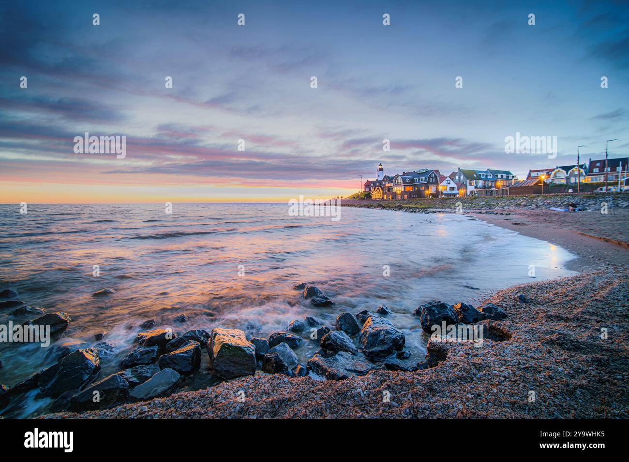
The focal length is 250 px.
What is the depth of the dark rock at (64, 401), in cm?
326.2
